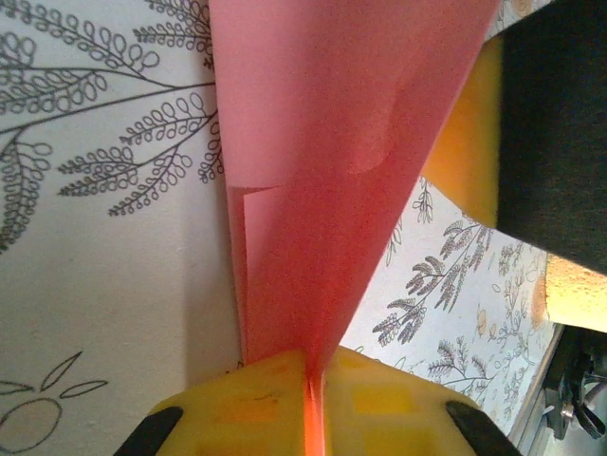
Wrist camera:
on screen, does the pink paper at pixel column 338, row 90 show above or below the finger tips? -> above
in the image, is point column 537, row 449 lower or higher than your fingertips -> lower
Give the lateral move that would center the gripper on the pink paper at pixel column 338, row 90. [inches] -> right: 0.2
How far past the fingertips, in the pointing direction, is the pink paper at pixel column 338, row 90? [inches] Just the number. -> 0.8
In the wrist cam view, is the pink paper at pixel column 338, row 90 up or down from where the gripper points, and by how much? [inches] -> up: 2.5
